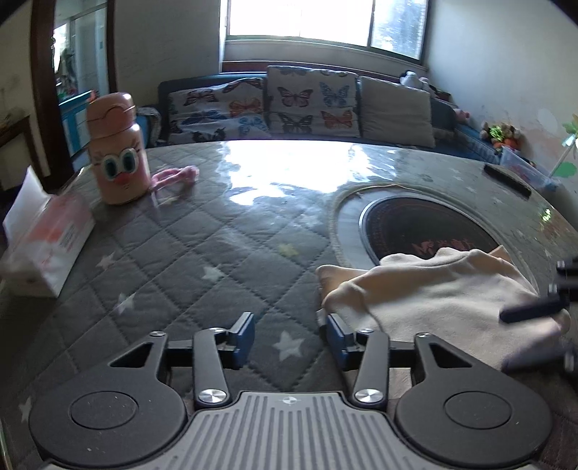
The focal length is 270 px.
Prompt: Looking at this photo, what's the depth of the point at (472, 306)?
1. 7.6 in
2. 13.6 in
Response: 1

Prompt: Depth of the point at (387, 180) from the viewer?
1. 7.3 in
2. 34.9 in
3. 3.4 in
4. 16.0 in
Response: 4

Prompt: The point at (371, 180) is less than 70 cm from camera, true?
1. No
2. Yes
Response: 2

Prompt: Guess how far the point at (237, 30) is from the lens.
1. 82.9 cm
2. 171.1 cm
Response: 2

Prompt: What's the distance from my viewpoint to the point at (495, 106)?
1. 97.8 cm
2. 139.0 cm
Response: 2

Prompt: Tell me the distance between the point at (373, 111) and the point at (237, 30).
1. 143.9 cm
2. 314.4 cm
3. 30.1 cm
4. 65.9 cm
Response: 1

